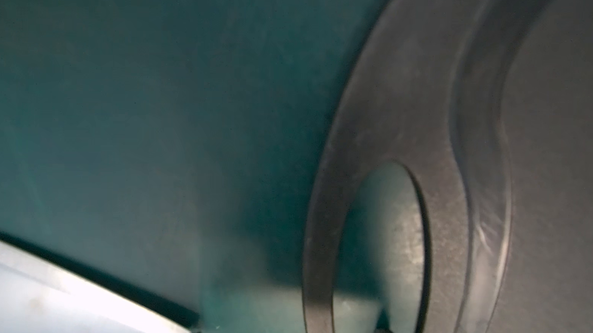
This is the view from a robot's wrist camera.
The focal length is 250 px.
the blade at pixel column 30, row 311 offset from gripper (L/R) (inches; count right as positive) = -4.4
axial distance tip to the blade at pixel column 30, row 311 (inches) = 0.5
